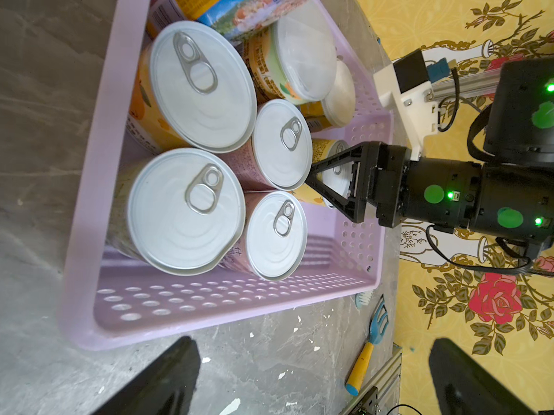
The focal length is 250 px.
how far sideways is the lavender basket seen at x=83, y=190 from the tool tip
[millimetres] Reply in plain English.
With respect to the gripper tips, the lateral displacement of the lavender basket seen at x=83, y=190 is 92 mm to the left.
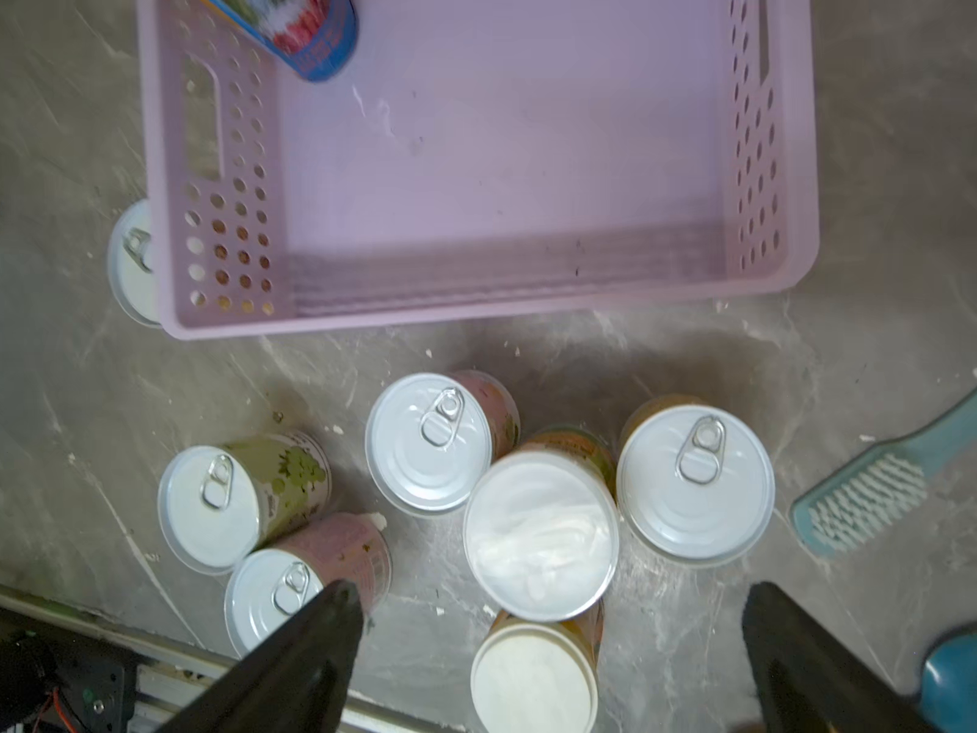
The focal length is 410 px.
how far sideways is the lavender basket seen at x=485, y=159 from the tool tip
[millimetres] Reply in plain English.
With respect to the gripper tips, the lateral displacement of the lavender basket seen at x=485, y=159 is 41 mm to the left.
